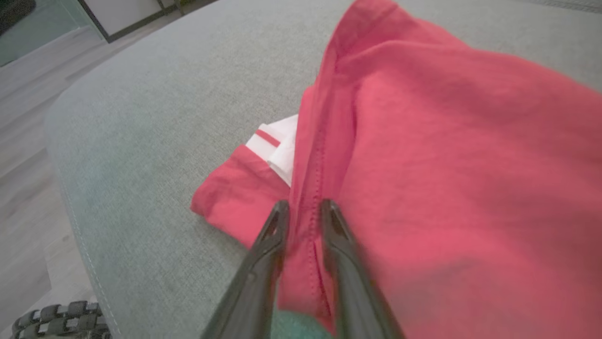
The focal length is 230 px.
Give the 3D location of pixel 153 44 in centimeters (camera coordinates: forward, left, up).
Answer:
(31.8, 20.9, 20.2)

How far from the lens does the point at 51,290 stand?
1.734 feet

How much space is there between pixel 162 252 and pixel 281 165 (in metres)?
0.089

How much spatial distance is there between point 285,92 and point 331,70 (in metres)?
0.062

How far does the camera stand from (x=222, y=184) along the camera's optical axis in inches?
4.94

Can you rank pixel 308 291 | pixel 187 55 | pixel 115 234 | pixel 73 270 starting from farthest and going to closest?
1. pixel 73 270
2. pixel 187 55
3. pixel 115 234
4. pixel 308 291

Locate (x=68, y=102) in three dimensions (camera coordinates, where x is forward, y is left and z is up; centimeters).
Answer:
(29.1, 30.7, 11.3)

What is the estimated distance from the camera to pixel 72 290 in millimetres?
519

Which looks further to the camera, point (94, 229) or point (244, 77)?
point (244, 77)

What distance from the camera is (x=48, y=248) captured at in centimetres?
60.5

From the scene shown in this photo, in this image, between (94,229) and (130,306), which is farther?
(94,229)

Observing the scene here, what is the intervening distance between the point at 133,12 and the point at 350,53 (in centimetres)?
221.2

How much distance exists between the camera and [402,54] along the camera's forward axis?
10.8cm

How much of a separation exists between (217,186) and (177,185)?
0.048 metres

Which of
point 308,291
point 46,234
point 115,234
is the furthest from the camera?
point 46,234

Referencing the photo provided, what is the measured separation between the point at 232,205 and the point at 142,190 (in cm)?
8.8

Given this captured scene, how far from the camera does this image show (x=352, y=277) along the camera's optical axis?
0.064 meters

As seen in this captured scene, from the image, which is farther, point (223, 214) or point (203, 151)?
point (203, 151)

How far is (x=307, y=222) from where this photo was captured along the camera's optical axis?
96 mm

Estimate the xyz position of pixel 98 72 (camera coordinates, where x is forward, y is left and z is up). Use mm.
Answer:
(317, 290, 164)

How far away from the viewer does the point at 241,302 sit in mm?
60

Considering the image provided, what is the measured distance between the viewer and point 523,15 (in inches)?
7.31

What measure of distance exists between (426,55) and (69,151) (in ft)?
1.050
